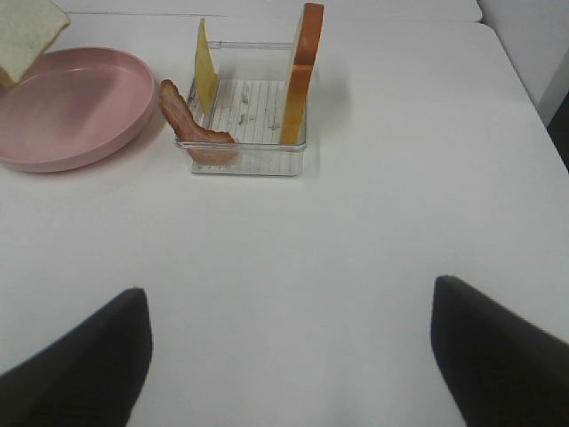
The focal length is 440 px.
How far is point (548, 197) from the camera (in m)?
0.455
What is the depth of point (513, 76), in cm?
58.6
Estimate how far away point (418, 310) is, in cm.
37.6
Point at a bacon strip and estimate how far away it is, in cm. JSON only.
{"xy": [174, 108], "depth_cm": 43.5}
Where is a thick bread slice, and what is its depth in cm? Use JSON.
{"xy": [307, 39], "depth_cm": 42.4}
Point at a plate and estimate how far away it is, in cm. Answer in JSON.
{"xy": [84, 101], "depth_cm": 54.8}
